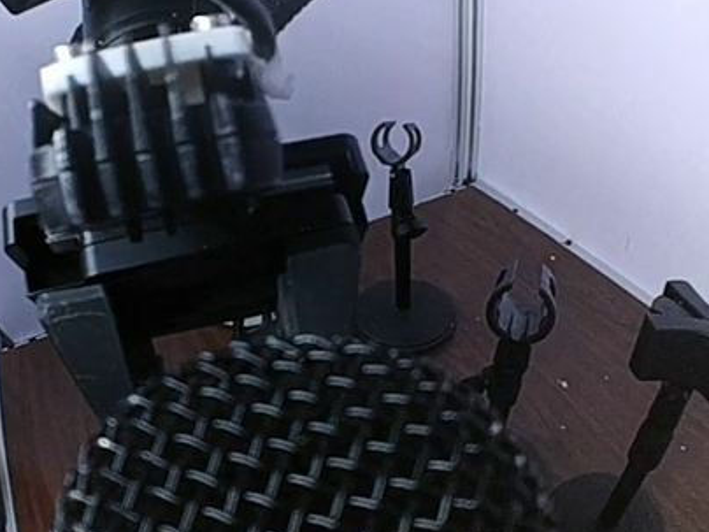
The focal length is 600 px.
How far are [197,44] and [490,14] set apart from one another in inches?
31.25

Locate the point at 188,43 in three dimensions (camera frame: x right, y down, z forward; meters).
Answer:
(-0.021, -0.028, 0.070)

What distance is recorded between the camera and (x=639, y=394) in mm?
549

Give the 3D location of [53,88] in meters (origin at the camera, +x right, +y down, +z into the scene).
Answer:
(-0.037, -0.022, 0.066)

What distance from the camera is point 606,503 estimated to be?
415mm

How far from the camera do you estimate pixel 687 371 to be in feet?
0.971

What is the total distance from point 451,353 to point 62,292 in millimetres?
515

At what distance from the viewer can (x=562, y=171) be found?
76.3 centimetres

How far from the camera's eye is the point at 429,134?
873mm

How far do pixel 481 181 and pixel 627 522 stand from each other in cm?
60.4

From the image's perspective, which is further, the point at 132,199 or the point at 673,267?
the point at 673,267

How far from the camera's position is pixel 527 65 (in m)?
0.747

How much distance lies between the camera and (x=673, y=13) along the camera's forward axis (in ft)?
1.734

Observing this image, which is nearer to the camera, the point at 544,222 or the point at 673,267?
the point at 673,267

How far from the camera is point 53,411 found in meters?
0.549

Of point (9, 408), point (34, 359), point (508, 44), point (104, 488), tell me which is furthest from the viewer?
point (508, 44)

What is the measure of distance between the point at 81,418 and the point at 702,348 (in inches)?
21.29

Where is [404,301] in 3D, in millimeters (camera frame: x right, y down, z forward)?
(53, 37, 631)

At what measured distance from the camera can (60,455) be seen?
50.5 centimetres

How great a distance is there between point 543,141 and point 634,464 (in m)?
0.511

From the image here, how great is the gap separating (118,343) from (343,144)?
78 mm

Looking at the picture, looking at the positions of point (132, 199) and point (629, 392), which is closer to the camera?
point (132, 199)

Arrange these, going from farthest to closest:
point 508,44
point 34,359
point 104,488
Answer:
point 508,44, point 34,359, point 104,488
